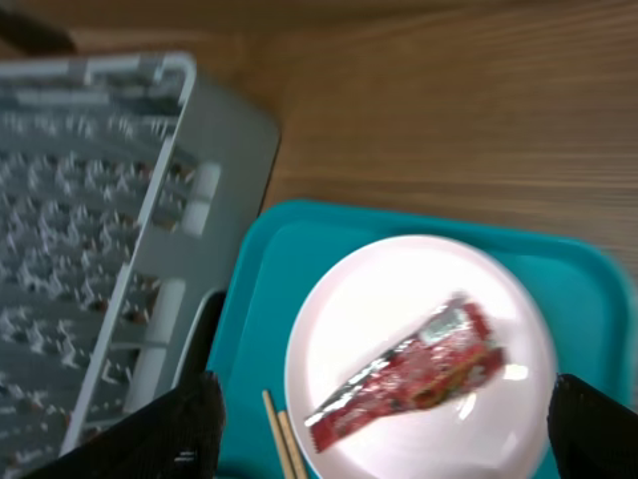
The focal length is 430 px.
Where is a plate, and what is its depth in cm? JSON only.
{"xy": [477, 438], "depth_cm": 27.4}
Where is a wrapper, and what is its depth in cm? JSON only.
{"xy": [448, 357], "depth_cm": 26.4}
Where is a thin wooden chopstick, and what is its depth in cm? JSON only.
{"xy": [289, 434], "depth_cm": 32.0}
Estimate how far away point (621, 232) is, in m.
0.280
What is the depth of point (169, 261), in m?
0.318
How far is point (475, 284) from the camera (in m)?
0.295
